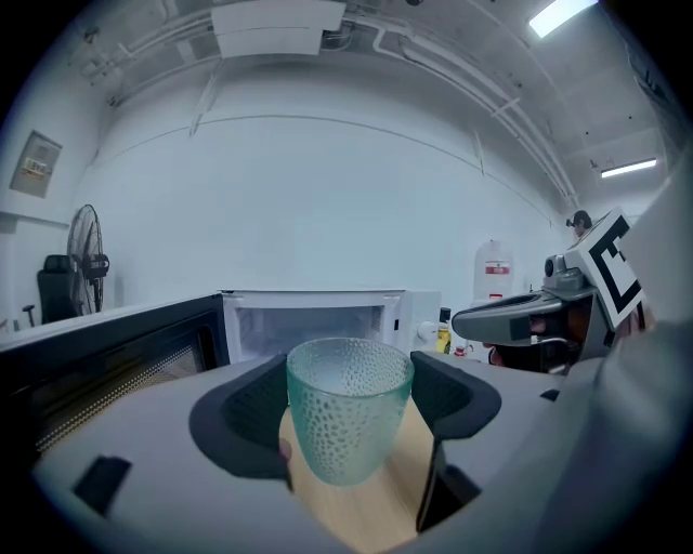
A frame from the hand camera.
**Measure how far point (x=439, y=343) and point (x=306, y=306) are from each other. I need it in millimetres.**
319 mm

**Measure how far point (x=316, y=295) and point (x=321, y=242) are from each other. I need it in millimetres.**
689 mm

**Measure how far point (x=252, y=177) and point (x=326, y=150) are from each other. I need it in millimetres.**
496 mm

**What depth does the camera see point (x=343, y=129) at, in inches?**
36.5 in

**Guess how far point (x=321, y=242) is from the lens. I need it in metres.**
0.918 m

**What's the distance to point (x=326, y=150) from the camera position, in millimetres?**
908 mm

